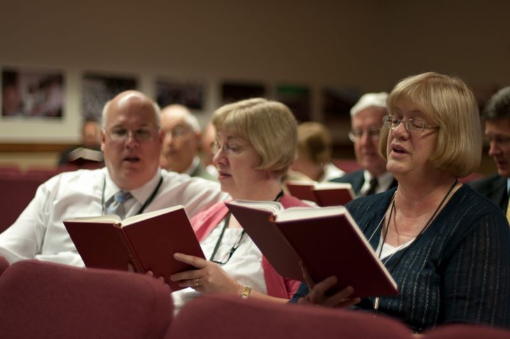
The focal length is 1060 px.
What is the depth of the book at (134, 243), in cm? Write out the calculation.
Edges: (81, 258), (200, 244)
Actual size ≈ 29.1 cm
Apparent size = √((200 − 81)² + (258 − 244)²) = 120 px
Distance = focal length × actual size / apparent size = 1060 × 29.1 / 120 = 257.1 cm
